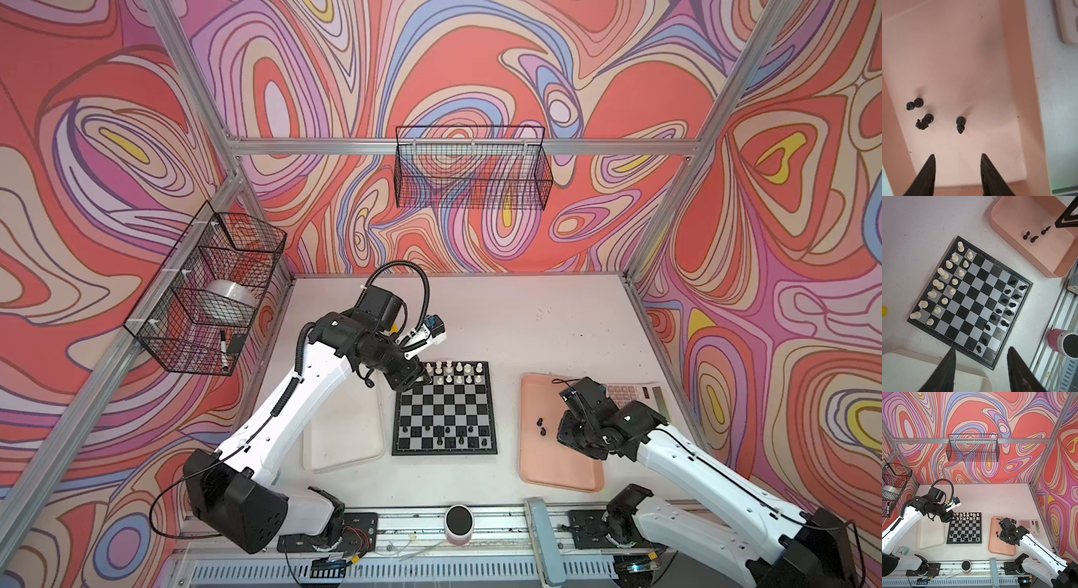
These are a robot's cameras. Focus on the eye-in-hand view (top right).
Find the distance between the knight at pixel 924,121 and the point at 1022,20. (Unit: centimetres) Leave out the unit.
14.0
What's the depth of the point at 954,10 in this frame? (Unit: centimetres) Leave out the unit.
12.5
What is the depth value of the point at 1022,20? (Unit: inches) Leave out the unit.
3.9
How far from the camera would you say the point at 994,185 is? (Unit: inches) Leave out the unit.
2.5
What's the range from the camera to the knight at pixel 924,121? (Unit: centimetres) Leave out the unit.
12.9
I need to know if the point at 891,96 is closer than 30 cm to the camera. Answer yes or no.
yes
